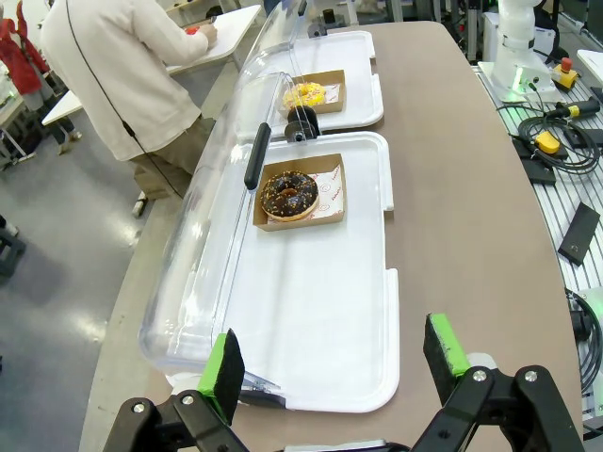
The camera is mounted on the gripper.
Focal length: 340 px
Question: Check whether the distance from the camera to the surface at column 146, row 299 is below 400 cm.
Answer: yes

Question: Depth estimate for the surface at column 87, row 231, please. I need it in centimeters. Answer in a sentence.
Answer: The surface at column 87, row 231 is at a depth of 204.2 cm.

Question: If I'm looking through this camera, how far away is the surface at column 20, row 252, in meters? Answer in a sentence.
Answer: The surface at column 20, row 252 has a depth from the camera of 2.149 m.

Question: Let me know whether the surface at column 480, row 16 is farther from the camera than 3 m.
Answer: no

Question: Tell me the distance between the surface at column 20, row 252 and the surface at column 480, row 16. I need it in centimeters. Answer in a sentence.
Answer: Going straight from the surface at column 20, row 252 to the surface at column 480, row 16 covers 395.3 cm.

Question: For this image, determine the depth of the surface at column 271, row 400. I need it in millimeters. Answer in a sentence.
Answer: From the viewpoint of this photo, the surface at column 271, row 400 is 344 mm away.

